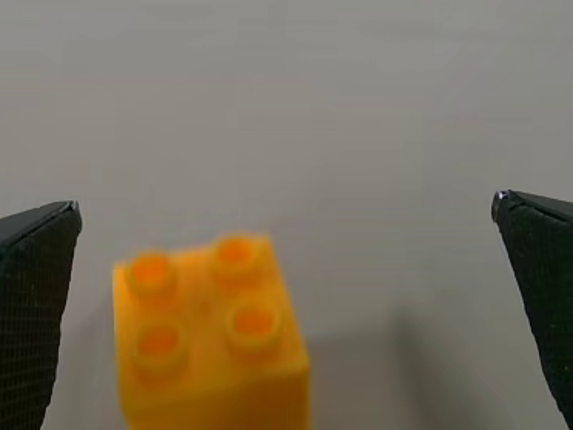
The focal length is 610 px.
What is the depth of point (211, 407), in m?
0.10
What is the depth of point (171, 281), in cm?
11.6
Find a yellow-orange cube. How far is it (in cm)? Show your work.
Position in the image: (210, 366)
Edges: (118, 387), (306, 349)
Apparent size = sqrt((306 - 118)^2 + (387 - 349)^2) = 192 px
True size: about 3.2 cm
Distance from the camera = focal length * true size / apparent size = 610 * 3.2 / 192 = 10.2 cm
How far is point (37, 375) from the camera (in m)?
0.08
